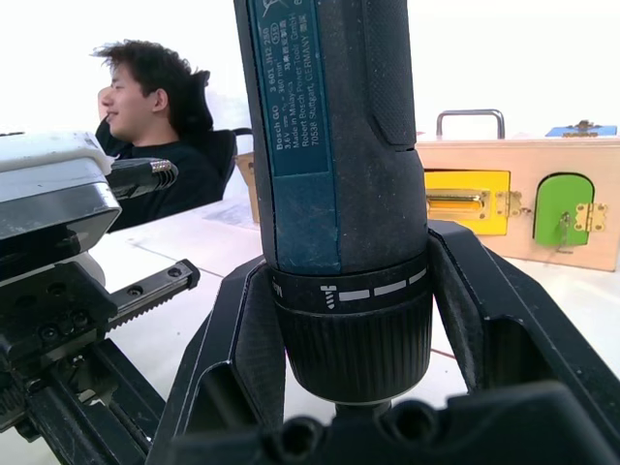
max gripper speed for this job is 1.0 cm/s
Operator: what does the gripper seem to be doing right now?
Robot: holding a bosch power screwdriver
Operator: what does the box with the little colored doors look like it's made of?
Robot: it looks like it's made of light wood.
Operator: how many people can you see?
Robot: there is one person in view.
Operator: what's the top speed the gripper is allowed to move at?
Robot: 1.0 cm/s
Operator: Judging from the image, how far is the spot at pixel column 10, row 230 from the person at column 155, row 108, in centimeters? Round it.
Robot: ~94 cm
